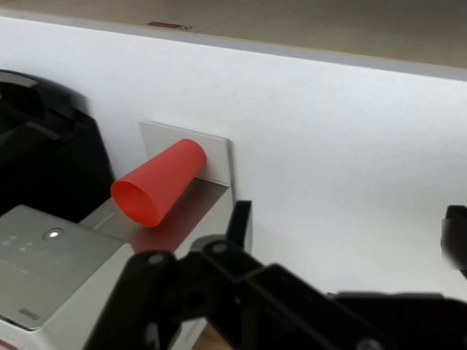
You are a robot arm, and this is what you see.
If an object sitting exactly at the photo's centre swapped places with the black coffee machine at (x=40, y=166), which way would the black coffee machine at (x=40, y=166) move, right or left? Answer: Right.
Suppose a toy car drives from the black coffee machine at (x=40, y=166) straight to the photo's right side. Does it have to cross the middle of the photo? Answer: Yes.
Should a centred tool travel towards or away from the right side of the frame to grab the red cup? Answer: Away from.
